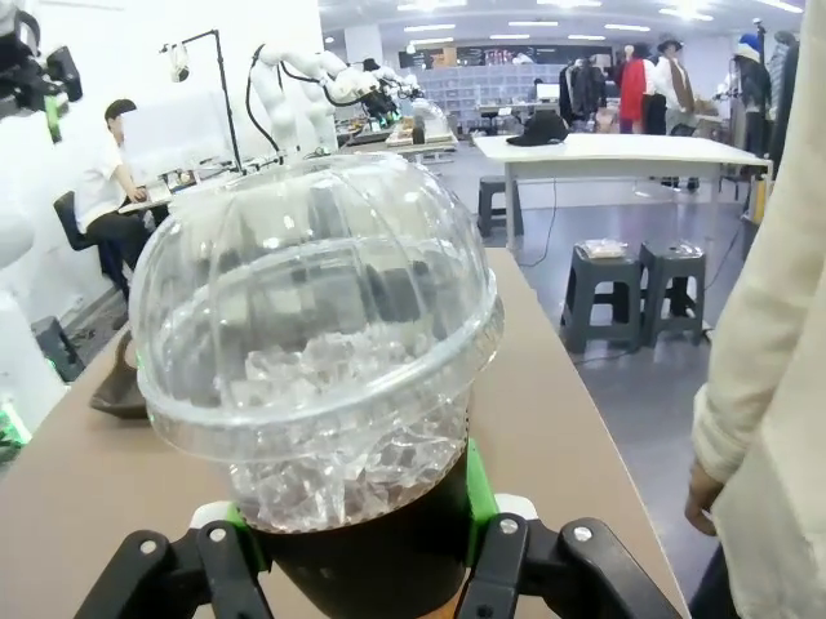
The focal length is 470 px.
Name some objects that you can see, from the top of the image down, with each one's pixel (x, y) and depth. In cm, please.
- red garment: [634, 80], 428.8 cm
- computer monitor: [545, 92], 521.0 cm
- black cap: [119, 107], 225.9 cm
- black cap: [545, 128], 165.8 cm
- computer monitor: [182, 132], 197.2 cm
- white table: [427, 148], 187.4 cm
- white table: [580, 155], 151.6 cm
- black chair: [110, 257], 296.2 cm
- gray plastic stool: [669, 271], 178.9 cm
- gray plastic stool: [586, 274], 182.3 cm

